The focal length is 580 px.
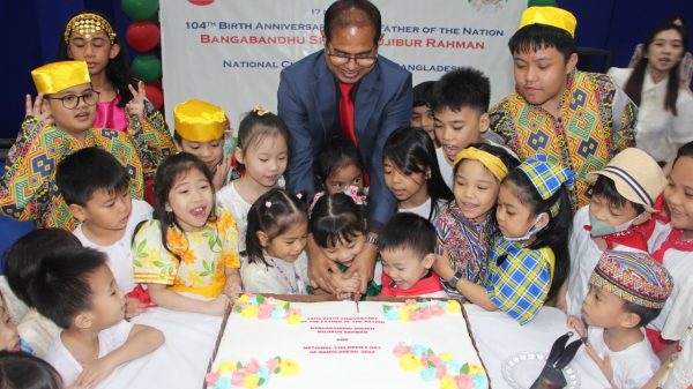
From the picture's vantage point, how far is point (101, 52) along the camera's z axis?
9.95ft

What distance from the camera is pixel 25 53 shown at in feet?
16.3

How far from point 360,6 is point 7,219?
2.63 meters

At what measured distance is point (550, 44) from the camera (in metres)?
2.47

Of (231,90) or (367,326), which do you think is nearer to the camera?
(367,326)

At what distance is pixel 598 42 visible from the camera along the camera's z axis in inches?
206

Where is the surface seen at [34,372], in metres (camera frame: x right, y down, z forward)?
(-0.76, 0.44, 1.43)

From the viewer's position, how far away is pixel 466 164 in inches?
88.0

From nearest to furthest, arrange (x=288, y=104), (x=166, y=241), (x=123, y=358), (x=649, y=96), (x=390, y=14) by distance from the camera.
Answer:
(x=123, y=358)
(x=166, y=241)
(x=288, y=104)
(x=649, y=96)
(x=390, y=14)

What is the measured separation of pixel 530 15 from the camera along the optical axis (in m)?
2.60

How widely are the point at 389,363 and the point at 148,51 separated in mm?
3904

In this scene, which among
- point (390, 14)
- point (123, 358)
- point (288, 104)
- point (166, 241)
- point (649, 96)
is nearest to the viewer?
point (123, 358)

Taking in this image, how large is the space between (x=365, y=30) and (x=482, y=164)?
0.71 metres

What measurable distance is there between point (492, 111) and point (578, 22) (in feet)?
9.42

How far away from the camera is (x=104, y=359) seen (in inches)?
67.7

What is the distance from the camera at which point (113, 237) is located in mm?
2266

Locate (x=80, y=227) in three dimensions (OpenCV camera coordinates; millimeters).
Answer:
(-1044, 131, 2287)

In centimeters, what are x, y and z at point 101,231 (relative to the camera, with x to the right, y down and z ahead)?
(-95, 14, 225)

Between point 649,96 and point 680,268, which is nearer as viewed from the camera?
point 680,268

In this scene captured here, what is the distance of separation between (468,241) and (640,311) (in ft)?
2.14

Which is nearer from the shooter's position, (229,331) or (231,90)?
(229,331)

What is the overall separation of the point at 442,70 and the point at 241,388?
151 inches

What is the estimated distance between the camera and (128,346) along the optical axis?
176cm
